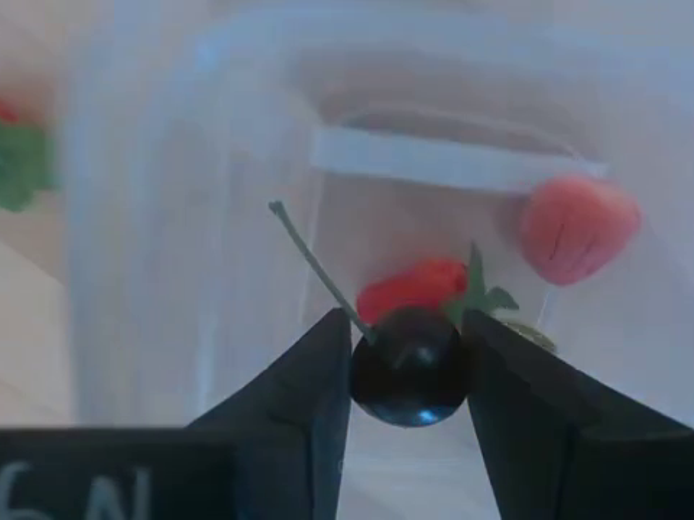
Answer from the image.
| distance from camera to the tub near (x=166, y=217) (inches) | 5.5 |
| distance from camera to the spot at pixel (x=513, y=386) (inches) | 2.9 |
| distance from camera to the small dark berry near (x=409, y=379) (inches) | 3.6 |
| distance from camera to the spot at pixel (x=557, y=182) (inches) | 5.1 |
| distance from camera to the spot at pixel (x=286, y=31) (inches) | 4.7 |
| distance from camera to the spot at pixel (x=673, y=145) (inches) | 5.0 |
